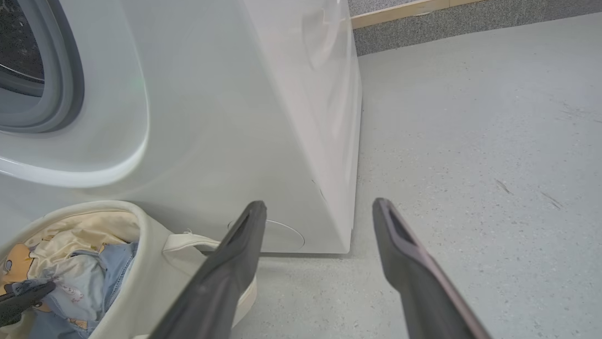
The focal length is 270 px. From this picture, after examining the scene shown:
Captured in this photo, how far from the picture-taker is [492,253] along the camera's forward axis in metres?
0.359

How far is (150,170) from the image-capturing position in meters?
0.304

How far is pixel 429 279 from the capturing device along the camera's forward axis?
0.069 meters

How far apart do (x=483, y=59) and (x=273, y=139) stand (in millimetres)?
687

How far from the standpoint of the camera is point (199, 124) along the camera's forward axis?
9.19 inches

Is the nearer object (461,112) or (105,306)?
(105,306)

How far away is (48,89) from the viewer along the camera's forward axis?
25.8 cm

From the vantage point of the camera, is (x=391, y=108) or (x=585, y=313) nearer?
(x=585, y=313)

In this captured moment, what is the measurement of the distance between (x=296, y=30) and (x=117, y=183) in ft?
0.930

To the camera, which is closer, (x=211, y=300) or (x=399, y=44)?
(x=211, y=300)

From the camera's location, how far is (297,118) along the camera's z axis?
0.747 ft

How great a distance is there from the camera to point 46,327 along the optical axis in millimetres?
297

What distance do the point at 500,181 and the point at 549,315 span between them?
0.681 ft

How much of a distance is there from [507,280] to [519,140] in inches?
10.76

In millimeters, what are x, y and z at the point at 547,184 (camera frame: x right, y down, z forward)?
(389, 24, 396)

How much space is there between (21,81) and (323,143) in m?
0.342

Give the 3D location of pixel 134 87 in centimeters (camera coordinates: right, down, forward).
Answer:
(-14.1, -6.9, 23.5)

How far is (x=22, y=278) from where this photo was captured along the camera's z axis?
33.6cm

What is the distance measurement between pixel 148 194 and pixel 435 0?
0.806m

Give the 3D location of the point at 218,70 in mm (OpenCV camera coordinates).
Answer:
(-56, -68, 188)

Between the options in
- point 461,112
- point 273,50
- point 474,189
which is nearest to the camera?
point 273,50

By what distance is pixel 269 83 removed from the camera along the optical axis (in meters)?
0.192

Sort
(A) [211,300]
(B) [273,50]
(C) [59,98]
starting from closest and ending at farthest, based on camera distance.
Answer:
1. (A) [211,300]
2. (B) [273,50]
3. (C) [59,98]
